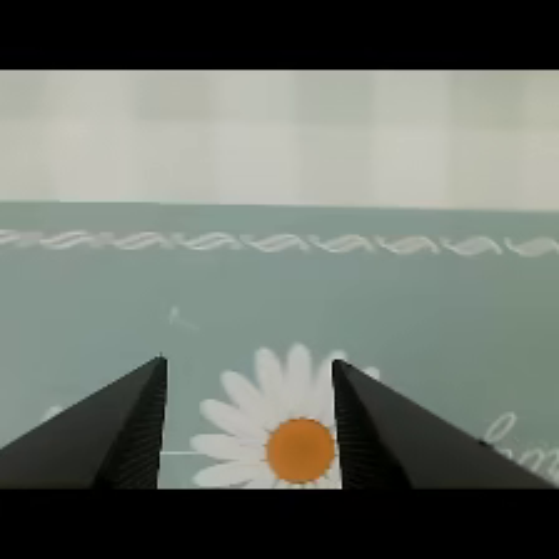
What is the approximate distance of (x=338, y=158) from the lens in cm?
29.8

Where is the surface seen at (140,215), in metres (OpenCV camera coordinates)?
(-0.059, -0.036, 0.295)

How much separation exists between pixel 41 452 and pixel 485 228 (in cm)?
28.4

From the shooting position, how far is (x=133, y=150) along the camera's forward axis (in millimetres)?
289

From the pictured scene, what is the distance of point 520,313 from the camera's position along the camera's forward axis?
326mm

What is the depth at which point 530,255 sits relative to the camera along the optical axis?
31.9 cm

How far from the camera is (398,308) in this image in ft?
1.044

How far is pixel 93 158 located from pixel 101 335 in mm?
88

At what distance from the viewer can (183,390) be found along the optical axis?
0.315 m

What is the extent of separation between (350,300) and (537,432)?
0.137 metres

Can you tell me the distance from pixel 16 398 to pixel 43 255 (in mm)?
75

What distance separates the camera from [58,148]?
0.285 m

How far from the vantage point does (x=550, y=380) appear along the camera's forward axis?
1.100ft

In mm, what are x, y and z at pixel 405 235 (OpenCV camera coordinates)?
(75, -28, 310)

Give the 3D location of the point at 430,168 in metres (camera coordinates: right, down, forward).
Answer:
(0.086, -0.061, 0.303)

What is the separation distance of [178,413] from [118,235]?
3.86 inches

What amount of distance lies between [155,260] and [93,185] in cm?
4.7

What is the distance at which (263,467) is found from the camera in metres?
0.328
